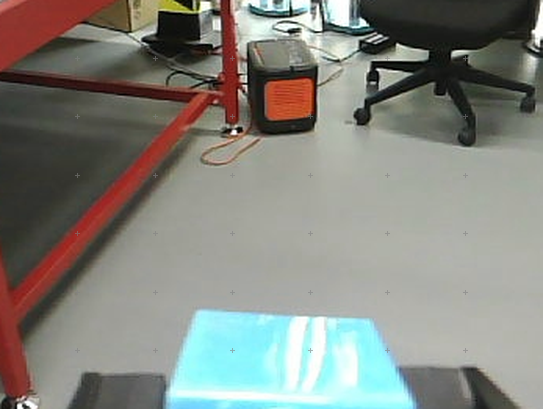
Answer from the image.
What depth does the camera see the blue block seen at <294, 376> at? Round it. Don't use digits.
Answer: nine centimetres
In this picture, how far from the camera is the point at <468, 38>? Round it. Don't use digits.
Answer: two hundred thirty-eight centimetres
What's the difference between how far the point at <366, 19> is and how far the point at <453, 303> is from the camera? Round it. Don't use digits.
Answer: sixty-eight centimetres
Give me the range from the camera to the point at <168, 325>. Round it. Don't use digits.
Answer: one hundred eighty-two centimetres
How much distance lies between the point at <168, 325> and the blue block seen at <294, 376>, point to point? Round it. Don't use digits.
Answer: one hundred seventy-six centimetres
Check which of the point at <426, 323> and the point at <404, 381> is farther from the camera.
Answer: the point at <426, 323>
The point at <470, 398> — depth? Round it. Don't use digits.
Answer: ten centimetres
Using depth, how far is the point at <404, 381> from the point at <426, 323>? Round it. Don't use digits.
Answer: one hundred seventy-five centimetres
